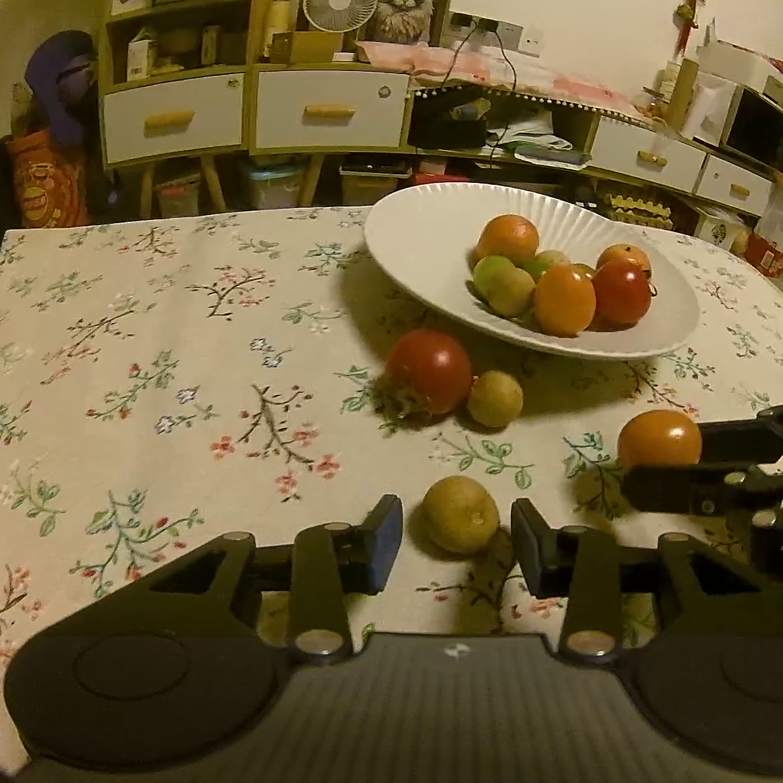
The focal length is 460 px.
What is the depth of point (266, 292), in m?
0.248
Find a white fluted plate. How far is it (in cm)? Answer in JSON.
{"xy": [409, 240], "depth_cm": 26.8}
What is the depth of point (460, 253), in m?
0.296
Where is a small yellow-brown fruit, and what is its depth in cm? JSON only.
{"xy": [461, 515], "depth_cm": 15.0}
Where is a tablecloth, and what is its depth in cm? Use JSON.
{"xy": [131, 326], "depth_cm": 20.7}
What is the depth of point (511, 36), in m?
1.071
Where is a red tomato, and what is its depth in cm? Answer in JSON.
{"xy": [431, 371], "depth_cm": 18.7}
